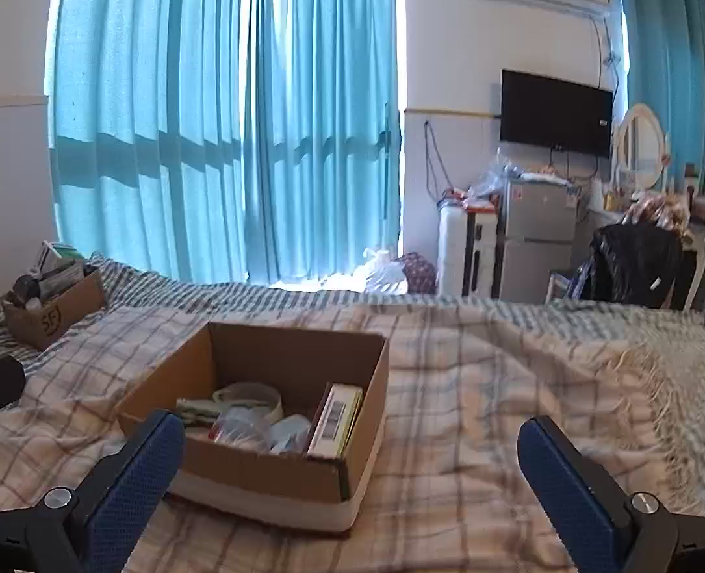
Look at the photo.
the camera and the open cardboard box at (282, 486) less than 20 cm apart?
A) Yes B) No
B
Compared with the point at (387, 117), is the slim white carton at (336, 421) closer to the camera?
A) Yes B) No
A
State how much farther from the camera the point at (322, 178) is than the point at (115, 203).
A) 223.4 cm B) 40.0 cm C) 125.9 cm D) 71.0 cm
C
